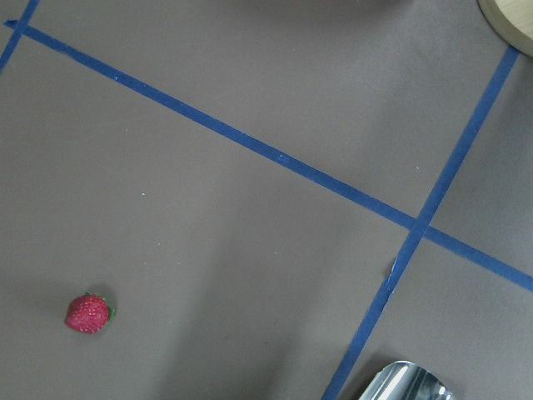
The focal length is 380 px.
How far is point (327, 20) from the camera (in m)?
0.318
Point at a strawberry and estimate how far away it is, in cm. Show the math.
Location: (89, 312)
Endpoints: (74, 299), (100, 328)
Size in pixels = √((100 - 74)² + (328 - 299)²) = 39 px
Actual size ≈ 3.1 cm
Distance from the camera = focal length · actual size / size in pixels = 380 · 3.1 / 39 = 30.2 cm
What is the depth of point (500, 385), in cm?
28.3
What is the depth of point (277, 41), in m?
0.322
